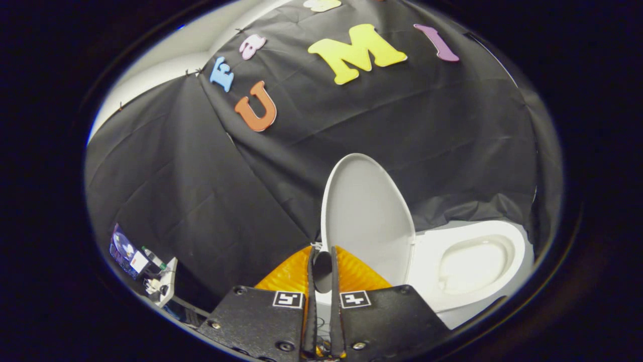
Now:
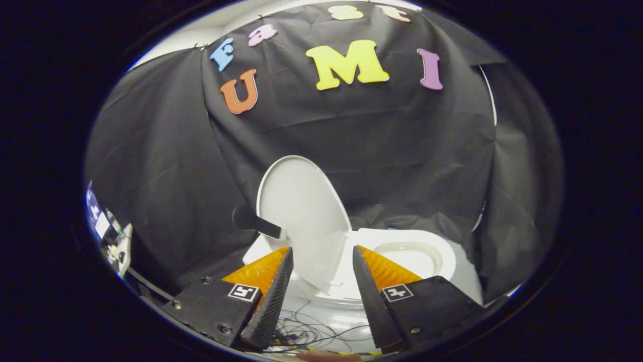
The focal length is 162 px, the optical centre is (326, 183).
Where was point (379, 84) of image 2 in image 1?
[399, 65]
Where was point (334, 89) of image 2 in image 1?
[355, 80]
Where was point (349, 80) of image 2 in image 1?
[368, 67]
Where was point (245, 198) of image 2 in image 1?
[291, 216]
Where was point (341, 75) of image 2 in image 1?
[357, 63]
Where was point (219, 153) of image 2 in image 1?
[255, 174]
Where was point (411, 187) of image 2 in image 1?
[465, 172]
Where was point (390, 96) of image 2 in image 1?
[415, 76]
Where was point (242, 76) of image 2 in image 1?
[252, 91]
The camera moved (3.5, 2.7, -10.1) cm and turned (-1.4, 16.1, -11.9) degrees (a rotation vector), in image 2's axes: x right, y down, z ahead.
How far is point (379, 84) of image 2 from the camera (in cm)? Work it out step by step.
In image 1: (399, 65)
Lens distortion: too large to triangulate
Depth ≈ 68.7 cm
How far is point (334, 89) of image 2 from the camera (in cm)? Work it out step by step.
In image 1: (355, 80)
Lens distortion: too large to triangulate
Depth ≈ 75.6 cm
